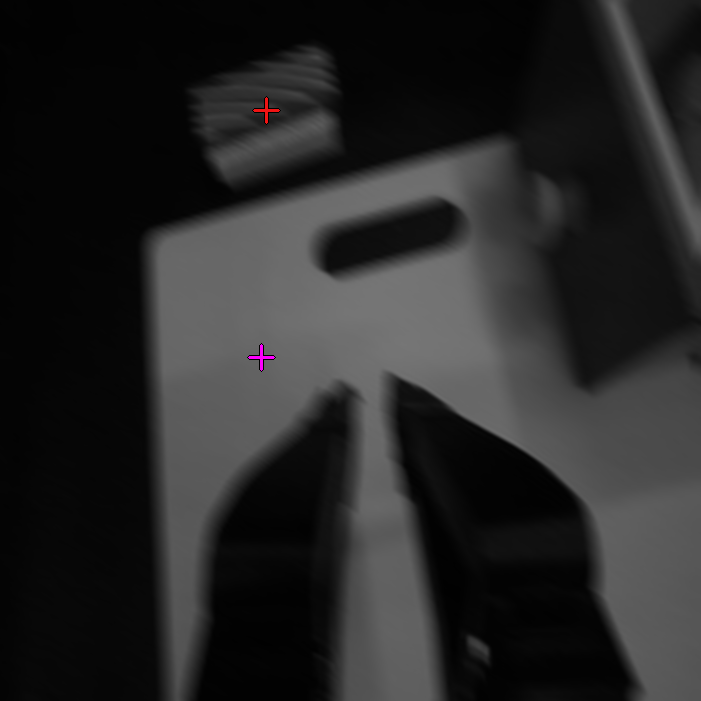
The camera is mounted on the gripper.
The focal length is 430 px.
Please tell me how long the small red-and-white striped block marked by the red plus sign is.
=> approximately 2.9 inches
